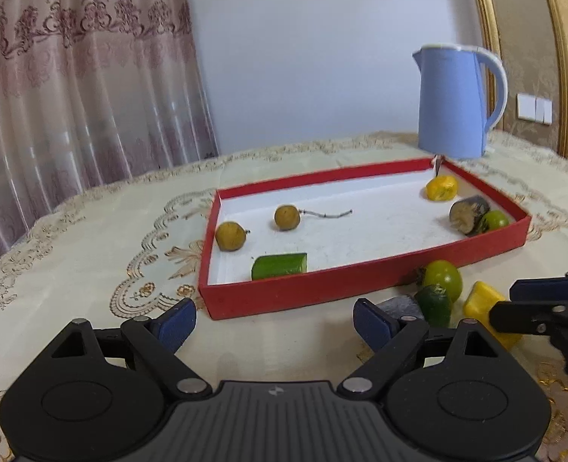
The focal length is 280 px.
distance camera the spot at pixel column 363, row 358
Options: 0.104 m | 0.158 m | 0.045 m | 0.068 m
0.158 m
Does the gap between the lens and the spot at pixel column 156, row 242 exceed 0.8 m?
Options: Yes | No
No
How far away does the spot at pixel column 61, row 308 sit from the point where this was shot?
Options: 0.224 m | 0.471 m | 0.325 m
0.224 m
